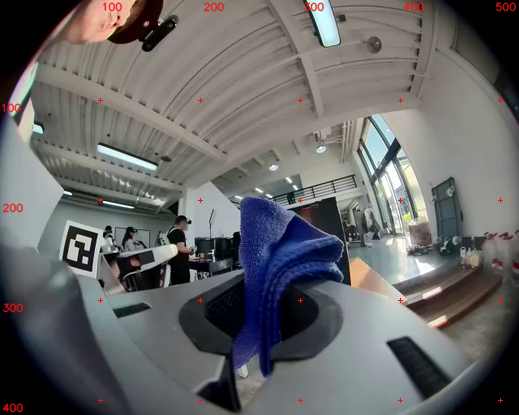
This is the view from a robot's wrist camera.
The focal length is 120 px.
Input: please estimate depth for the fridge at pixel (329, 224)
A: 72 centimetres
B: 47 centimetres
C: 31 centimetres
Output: B: 47 centimetres
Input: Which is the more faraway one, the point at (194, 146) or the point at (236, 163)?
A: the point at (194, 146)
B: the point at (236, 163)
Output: B: the point at (236, 163)
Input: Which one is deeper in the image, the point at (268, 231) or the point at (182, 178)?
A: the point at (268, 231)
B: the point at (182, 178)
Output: B: the point at (182, 178)
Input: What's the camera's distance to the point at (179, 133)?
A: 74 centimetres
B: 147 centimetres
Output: B: 147 centimetres
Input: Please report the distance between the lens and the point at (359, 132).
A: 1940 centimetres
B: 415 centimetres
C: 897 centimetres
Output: B: 415 centimetres
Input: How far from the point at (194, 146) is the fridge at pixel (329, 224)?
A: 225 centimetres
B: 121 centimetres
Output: A: 225 centimetres
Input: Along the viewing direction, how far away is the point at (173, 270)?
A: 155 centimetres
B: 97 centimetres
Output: A: 155 centimetres
